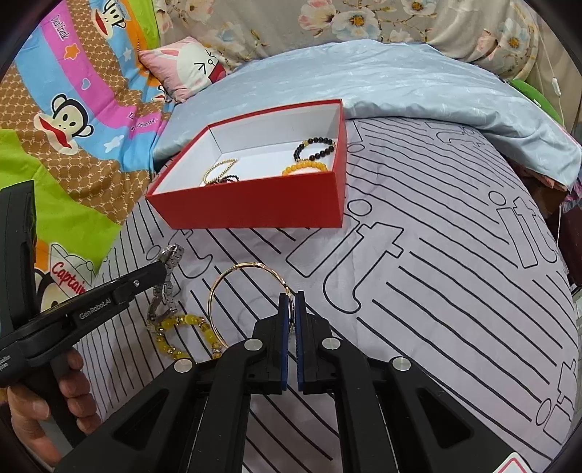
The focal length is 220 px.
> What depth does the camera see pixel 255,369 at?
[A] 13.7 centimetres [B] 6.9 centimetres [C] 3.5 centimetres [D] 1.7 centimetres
[B]
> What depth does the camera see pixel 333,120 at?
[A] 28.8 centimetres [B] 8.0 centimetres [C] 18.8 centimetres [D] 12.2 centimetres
[A]
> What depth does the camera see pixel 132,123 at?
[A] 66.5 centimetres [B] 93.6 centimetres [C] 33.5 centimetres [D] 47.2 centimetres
[D]
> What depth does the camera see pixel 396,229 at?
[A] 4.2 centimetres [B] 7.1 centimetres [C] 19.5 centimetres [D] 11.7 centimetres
[C]
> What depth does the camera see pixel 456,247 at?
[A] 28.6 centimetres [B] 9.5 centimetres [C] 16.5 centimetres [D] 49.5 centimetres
[C]
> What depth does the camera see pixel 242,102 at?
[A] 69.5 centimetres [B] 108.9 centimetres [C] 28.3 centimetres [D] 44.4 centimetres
[D]
